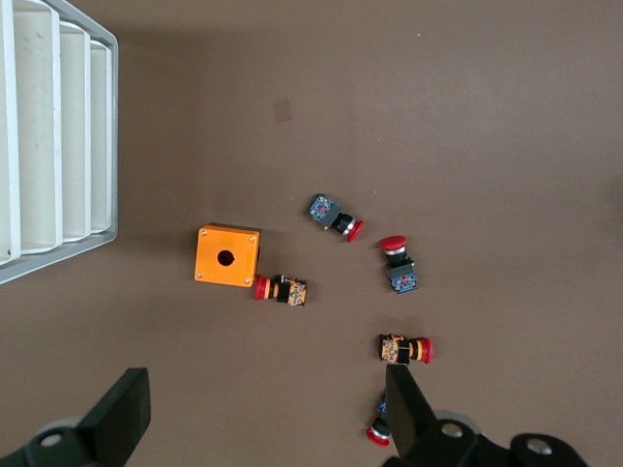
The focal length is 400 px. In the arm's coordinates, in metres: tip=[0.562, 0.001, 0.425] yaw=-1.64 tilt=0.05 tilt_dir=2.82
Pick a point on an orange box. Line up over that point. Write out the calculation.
Orange box: at (228, 250)
Going straight down, the gripper lands at: (292, 224)
Gap right in the image ≈ -0.084 m
Gap up in the image ≈ -0.024 m
Image right, in the arm's axes = (cos(yaw), sin(yaw)) = (cos(-1.64), sin(-1.64)) = (-0.069, -0.998)
Image up, in the arm's axes = (-sin(yaw), cos(yaw)) = (0.998, -0.069)
Move = gap right * image right + gap up * image up = -0.084 * (-0.069, -0.998) + (-0.024) * (0.998, -0.069) = (-0.018, 0.085) m
New position = tip + move = (0.562, 0.001) + (-0.018, 0.085) = (0.544, 0.086) m
Distance to move = sqrt((-0.018)^2 + 0.085^2) = 0.087 m
Lined up before the move (within 0.02 m)? 0.087 >= 0.02, so no
